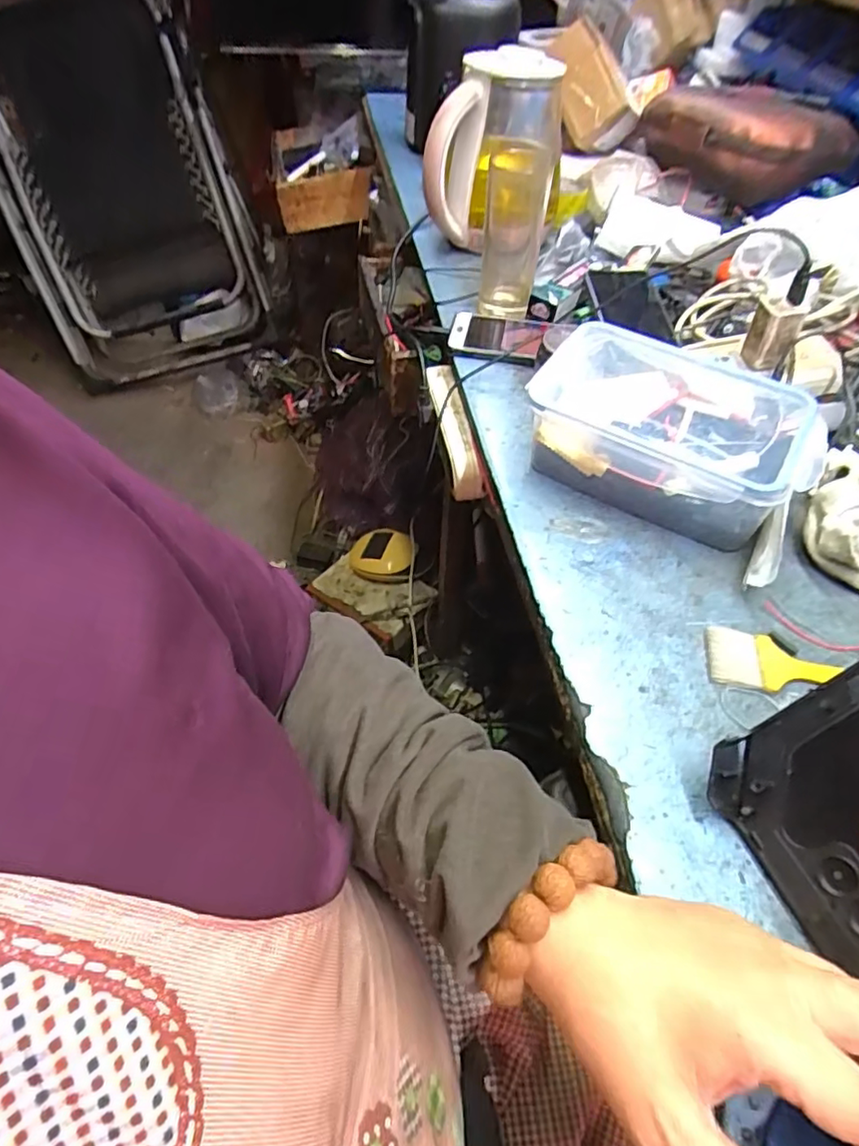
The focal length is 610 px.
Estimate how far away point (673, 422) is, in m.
0.48
